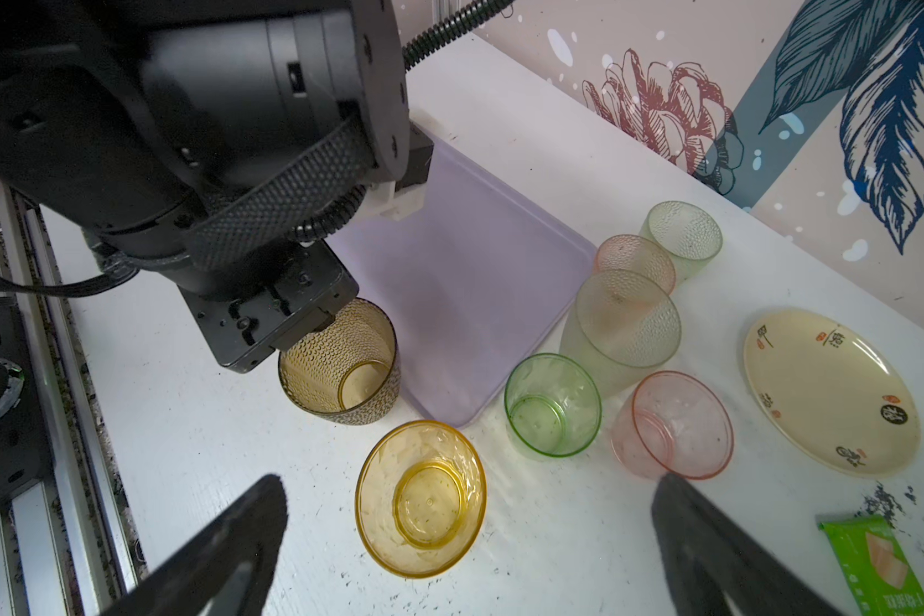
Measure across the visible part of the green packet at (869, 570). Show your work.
Real size: about 4.9 cm
Edges: (847, 582), (904, 554)
Apparent size = sqrt((904 - 847)^2 + (582 - 554)^2) = 64 px
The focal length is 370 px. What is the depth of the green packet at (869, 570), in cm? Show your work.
Depth = focal length * real size / apparent size = 370 * 4.9 / 64 = 28.3 cm
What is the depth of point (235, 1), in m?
0.074
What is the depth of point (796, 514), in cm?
31.6
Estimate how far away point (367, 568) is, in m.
0.291
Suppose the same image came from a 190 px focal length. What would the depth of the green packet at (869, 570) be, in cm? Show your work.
Depth = focal length * real size / apparent size = 190 * 4.9 / 64 = 14.5 cm
